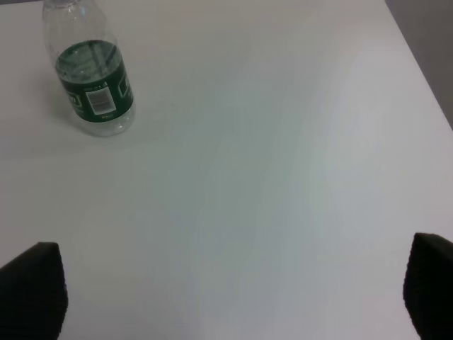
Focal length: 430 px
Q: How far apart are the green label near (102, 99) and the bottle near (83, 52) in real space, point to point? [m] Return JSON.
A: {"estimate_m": 0.047}
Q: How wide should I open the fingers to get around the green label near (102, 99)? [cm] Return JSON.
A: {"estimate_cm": 5.5}
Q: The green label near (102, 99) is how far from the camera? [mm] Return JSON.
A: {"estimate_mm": 392}
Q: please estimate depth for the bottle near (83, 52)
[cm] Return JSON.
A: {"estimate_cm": 35.9}
